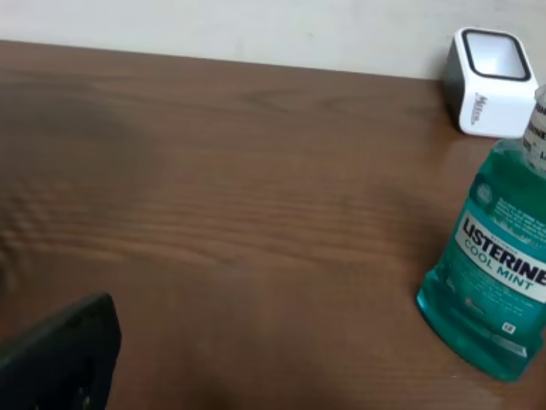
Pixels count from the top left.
(1) Quick check: fingertips to the Listerine mouthwash bottle, along the approach axis, how far?
Solution: roughly 11.3 centimetres
(2) how much do we shift the wrist sideways to center the fingers on the Listerine mouthwash bottle
Solution: 9.3 centimetres right
